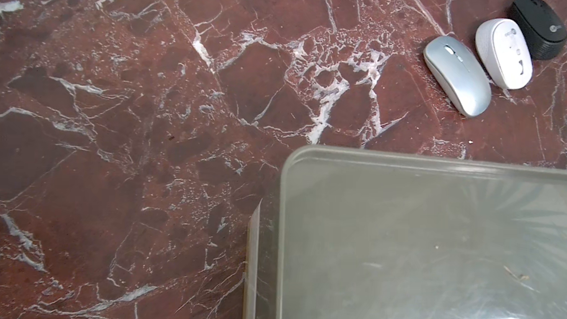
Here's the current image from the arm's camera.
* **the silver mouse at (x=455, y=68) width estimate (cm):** 6
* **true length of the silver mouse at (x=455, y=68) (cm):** 11
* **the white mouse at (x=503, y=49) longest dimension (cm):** 10
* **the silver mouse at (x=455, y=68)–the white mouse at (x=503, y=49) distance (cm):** 8
